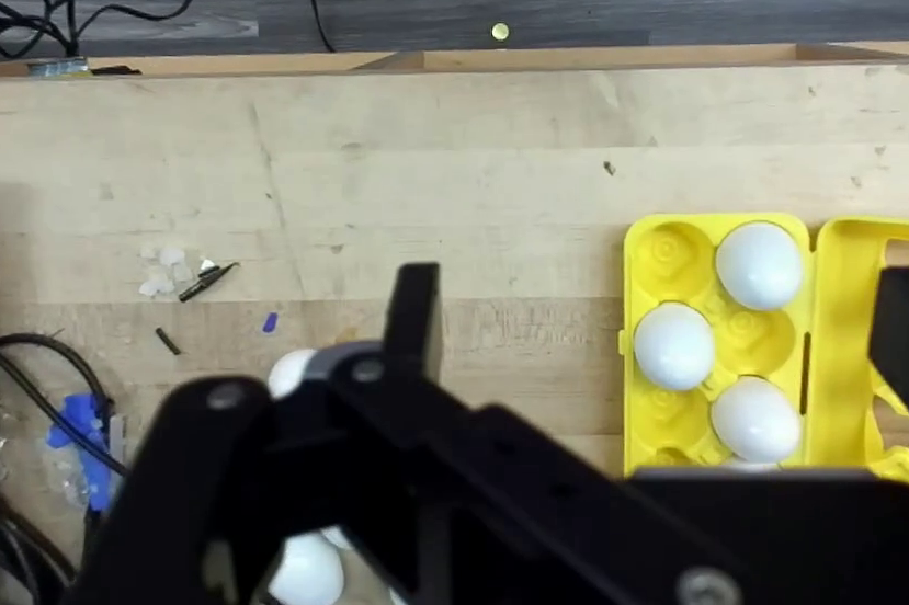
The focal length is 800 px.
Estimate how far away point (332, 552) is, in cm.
52.1
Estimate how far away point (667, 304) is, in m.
0.453
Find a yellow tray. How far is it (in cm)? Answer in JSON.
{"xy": [794, 345], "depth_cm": 46.0}
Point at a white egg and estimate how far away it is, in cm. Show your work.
Position in the image: (754, 258)
Endpoints: (740, 226), (781, 307)
Span in the image = sqrt((781 - 740)^2 + (307 - 226)^2) = 91 px
Real span: about 4.8 cm
Distance = focal length * real span / span in the image = 800 * 4.8 / 91 = 42.2 cm
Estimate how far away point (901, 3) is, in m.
1.345
